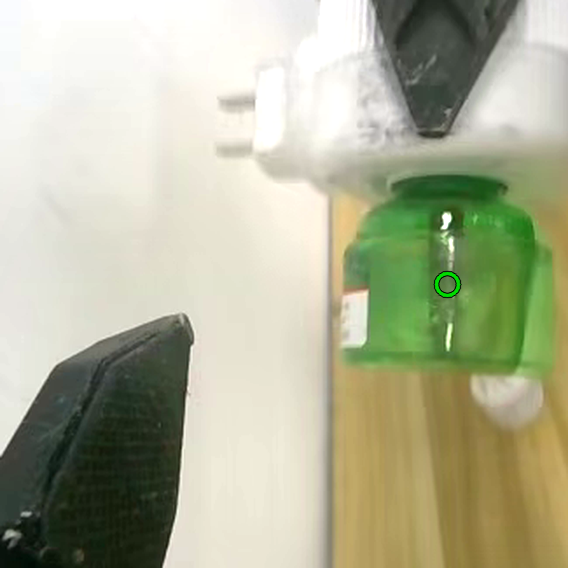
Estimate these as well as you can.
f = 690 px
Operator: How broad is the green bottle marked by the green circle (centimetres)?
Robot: About 3.3 centimetres
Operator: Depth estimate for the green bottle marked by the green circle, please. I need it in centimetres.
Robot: About 10.9 centimetres
